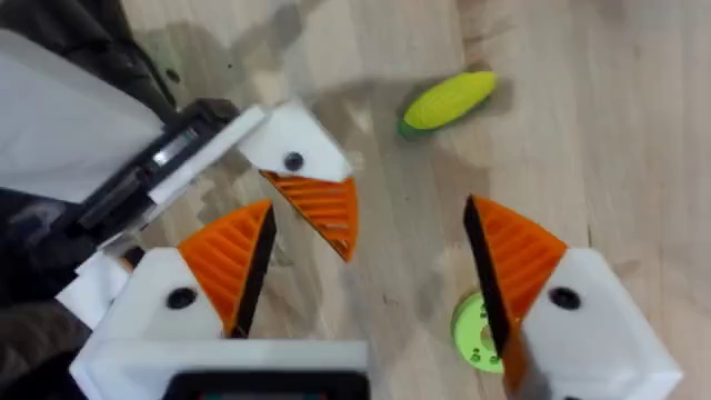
> Find the depth of the vegetable at (x=447, y=101).
approx. 34.5 cm
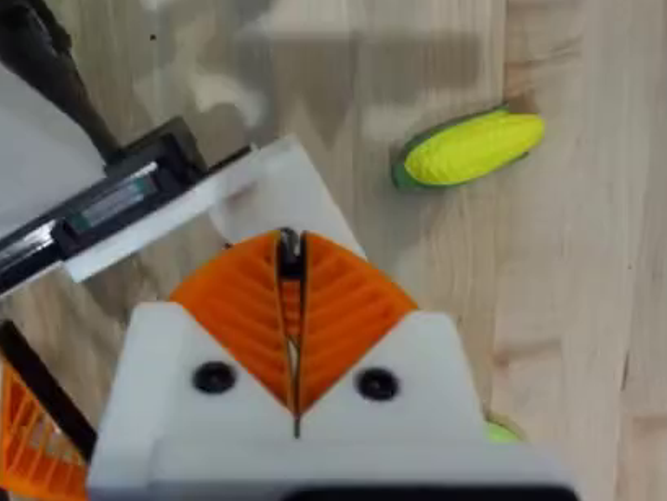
> Find the depth of the corn cob at (x=475, y=149).
approx. 34.9 cm
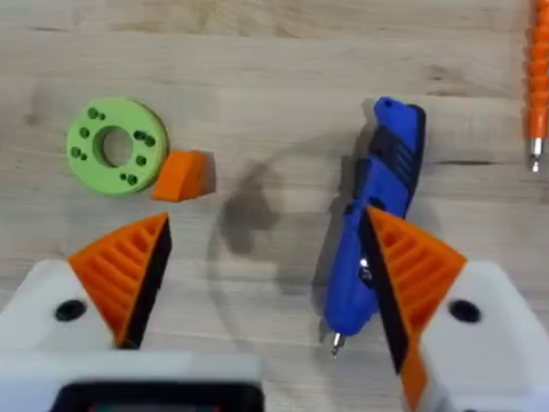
> Find the depth of the blue screwdriver at (x=351, y=282).
approx. 34.9 cm
